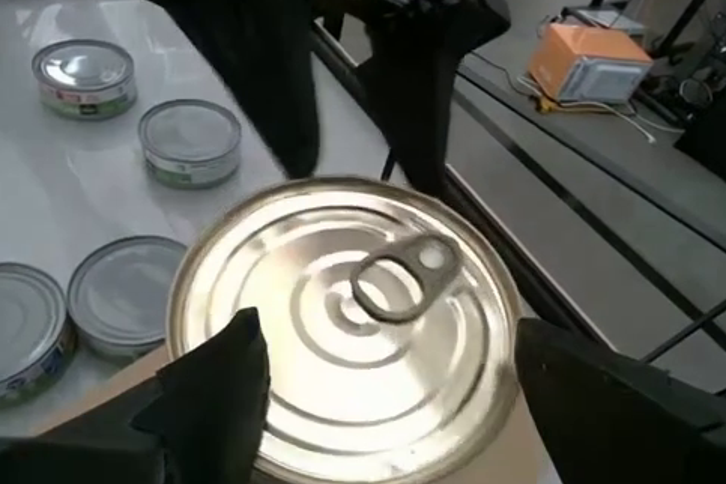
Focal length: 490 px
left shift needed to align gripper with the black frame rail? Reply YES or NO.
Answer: NO.
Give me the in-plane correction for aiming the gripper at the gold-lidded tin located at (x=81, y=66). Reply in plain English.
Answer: Needs 25.0 cm to the left and 6.0 cm up to point at the gold-lidded tin located at (x=81, y=66).
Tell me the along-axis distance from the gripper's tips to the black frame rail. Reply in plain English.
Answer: About 25.1 cm along the axis.
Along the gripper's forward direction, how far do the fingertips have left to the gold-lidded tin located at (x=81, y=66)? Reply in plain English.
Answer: It's 36.2 cm.
